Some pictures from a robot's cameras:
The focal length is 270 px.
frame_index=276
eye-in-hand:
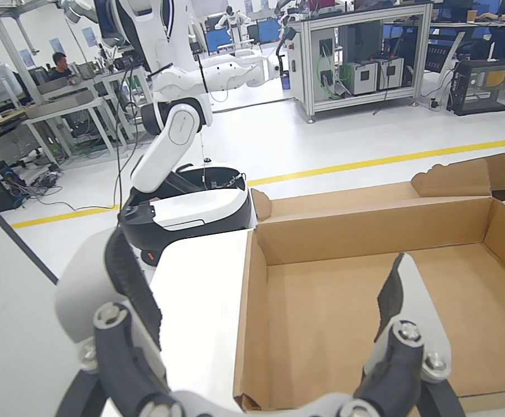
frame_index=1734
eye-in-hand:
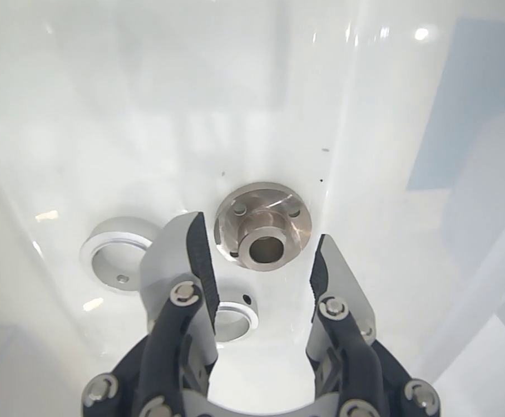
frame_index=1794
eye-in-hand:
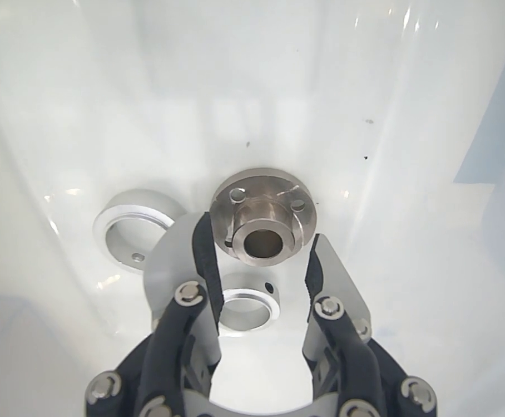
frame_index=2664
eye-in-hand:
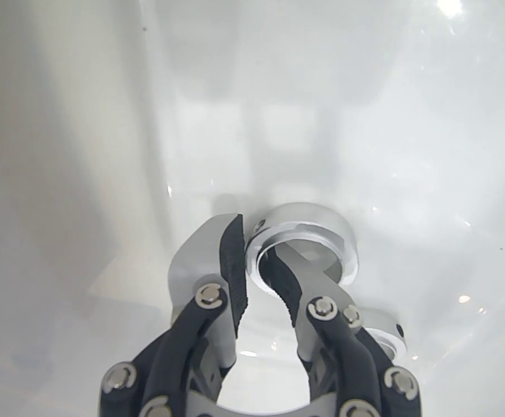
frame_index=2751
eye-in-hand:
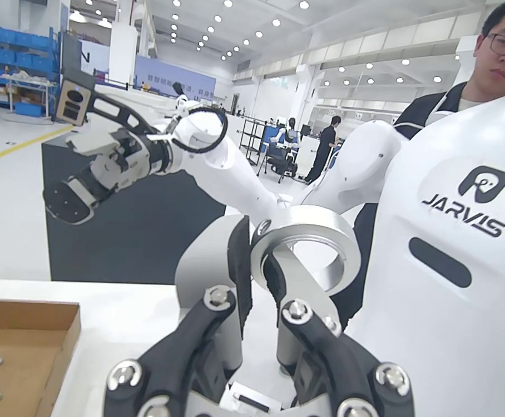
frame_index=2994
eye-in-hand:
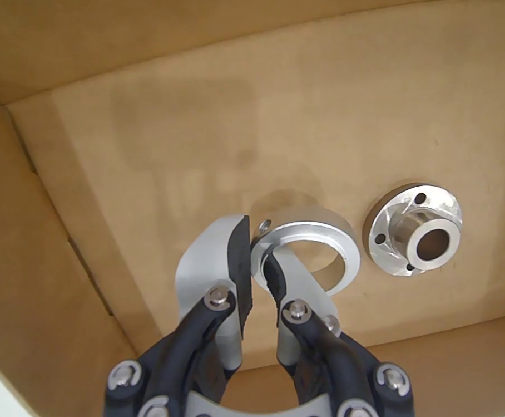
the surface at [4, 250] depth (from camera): 0.112 m.
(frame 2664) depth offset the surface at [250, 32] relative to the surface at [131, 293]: -0.077 m.
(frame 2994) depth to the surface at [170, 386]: 0.061 m.
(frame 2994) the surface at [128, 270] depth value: 0.156 m.
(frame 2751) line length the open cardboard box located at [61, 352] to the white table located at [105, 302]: 0.205 m.
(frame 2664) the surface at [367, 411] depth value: 0.054 m.
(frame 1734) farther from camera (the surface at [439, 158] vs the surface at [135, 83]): The surface at [439, 158].
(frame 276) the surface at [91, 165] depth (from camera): 3.062 m.
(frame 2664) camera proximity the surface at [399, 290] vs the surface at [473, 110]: The surface at [473, 110].
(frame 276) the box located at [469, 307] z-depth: 0.264 m.
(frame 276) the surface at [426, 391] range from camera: 0.068 m.
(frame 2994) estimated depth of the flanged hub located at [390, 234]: 0.145 m.
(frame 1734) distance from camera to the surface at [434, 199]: 0.162 m.
